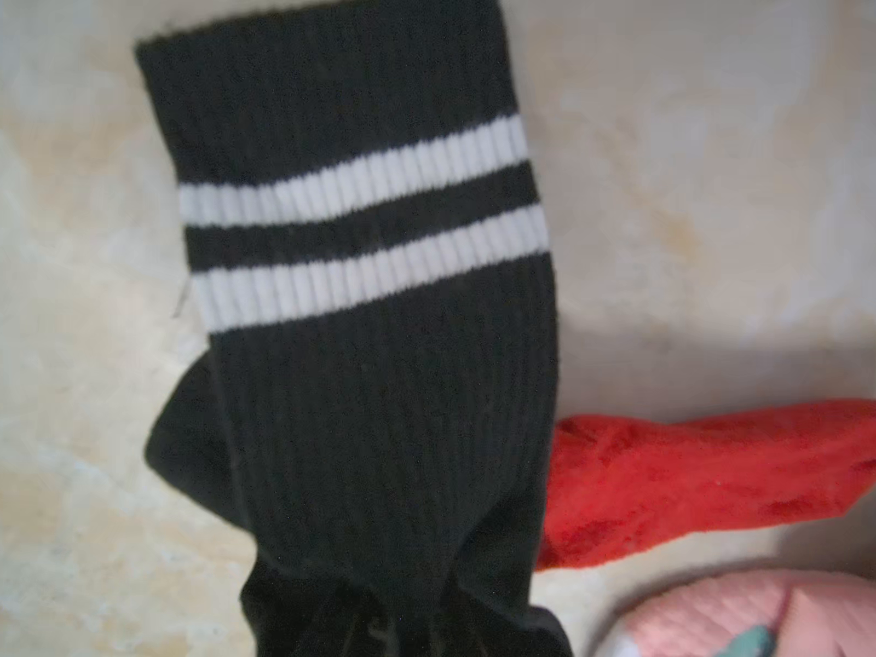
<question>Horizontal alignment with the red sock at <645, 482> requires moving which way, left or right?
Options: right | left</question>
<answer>right</answer>
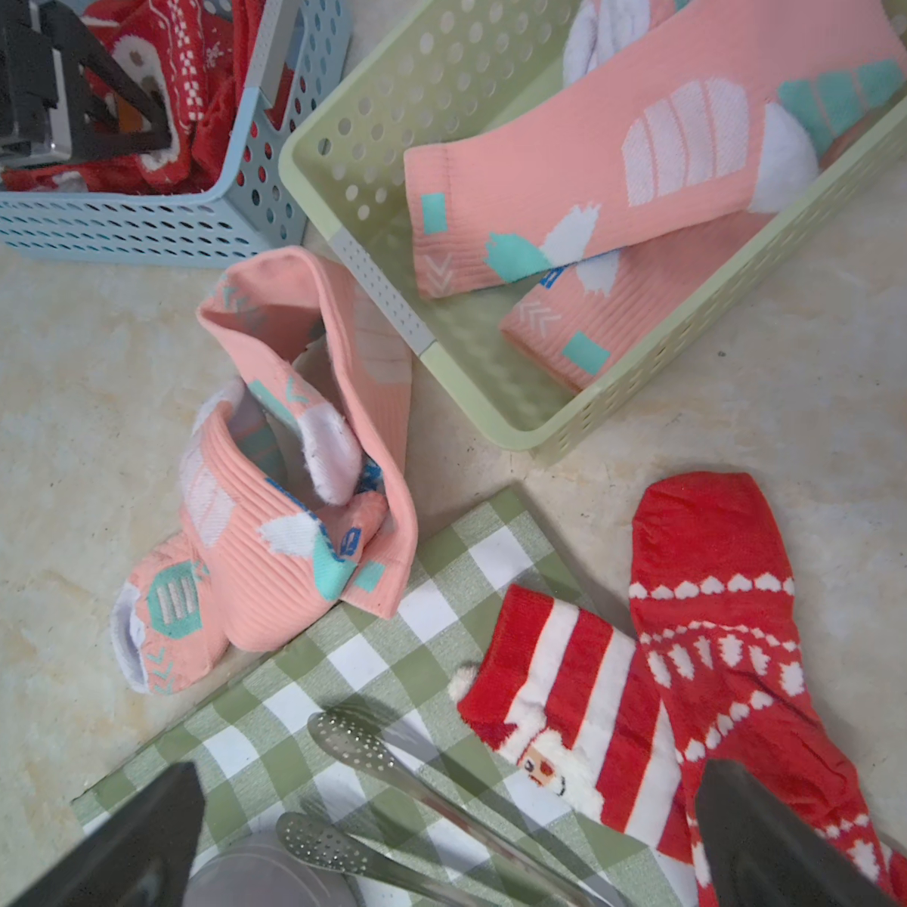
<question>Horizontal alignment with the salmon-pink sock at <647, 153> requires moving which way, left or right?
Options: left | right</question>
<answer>right</answer>
